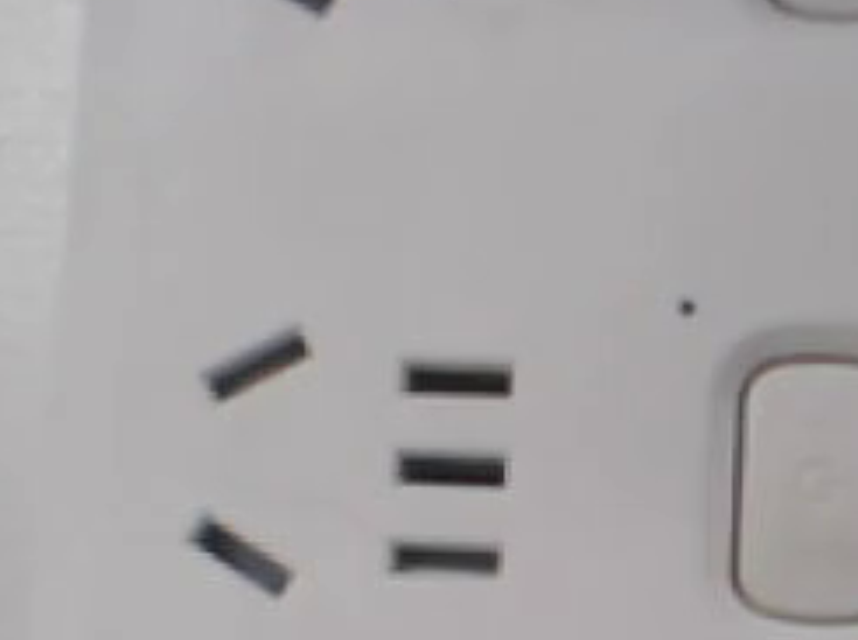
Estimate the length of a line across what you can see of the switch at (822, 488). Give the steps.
True span ≈ 1.8 cm
Opposite edges: (822, 358), (822, 620)
Apparent span = 620 − 358 = 262 px
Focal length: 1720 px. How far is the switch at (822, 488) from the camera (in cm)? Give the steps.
Distance from the camera = focal length × true span / apparent span = 1720 × 1.8 / 262 = 11.8 cm
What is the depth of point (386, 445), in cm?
11.7
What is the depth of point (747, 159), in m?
0.117
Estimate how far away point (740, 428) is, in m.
0.114
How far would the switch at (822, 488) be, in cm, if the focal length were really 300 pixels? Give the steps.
Distance from the camera = focal length × true span / apparent span = 300 × 1.8 / 262 = 2.1 cm
